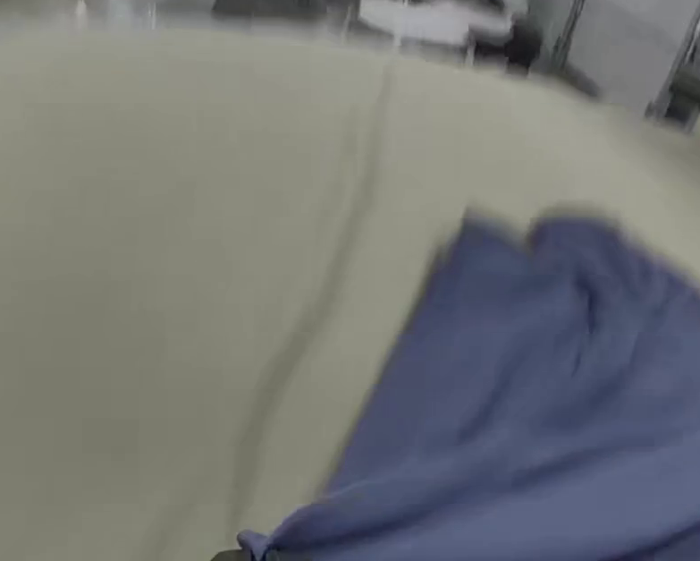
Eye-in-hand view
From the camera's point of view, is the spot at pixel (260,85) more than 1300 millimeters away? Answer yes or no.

No

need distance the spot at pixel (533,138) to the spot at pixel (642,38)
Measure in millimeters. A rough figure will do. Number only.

2631

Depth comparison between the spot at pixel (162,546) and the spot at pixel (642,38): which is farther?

spot at pixel (642,38)

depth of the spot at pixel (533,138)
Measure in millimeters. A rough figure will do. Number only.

688

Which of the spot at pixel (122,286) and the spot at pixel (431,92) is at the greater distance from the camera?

spot at pixel (431,92)

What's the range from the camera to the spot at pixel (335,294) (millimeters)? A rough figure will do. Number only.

341

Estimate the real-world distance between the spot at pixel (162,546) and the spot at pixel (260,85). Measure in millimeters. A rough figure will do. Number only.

552

